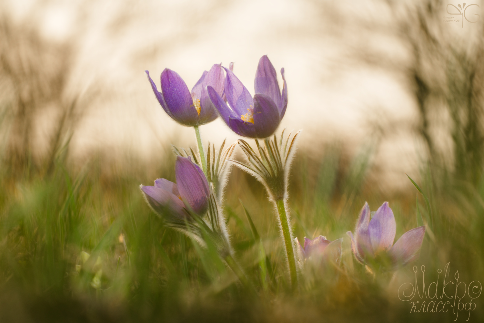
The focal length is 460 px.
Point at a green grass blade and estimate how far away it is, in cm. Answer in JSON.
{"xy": [424, 198], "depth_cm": 27.4}
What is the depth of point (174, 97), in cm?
30.9
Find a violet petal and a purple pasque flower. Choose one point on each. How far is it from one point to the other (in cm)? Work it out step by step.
Violet petal: at (191, 184), depth ≈ 27.1 cm
Purple pasque flower: at (255, 107), depth ≈ 27.8 cm
Gap across the image ≈ 5.9 cm
Depth gap = 27.8 - 27.1 = 0.7 cm
Distance = √(gap across the image² + depth gap²) = √(5.9² + 0.7²) = 5.9 cm
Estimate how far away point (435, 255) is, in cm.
23.0
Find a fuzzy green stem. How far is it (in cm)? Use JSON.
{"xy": [288, 242], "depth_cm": 27.8}
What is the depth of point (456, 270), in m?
0.217
